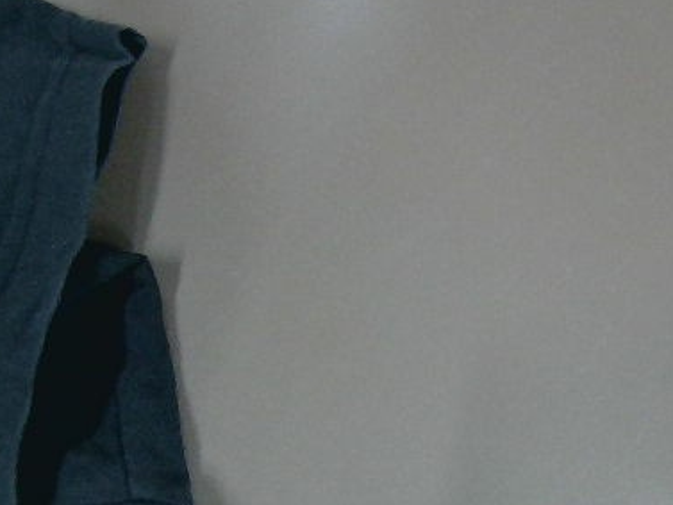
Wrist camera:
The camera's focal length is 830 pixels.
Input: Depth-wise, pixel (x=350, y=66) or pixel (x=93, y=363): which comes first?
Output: Pixel (x=93, y=363).
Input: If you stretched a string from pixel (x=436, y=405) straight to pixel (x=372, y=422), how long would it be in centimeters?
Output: 2.3 centimetres.
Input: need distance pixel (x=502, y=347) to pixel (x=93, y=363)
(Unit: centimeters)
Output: 13.4 centimetres.
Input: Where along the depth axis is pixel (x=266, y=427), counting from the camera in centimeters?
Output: 26.8 centimetres.
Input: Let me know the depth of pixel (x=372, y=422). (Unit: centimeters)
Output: 27.2 centimetres.
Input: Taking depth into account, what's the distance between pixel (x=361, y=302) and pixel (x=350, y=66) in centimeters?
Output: 8.9 centimetres.
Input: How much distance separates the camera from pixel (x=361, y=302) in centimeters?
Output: 28.2 centimetres.
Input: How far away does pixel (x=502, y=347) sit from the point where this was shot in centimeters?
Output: 28.2 centimetres.
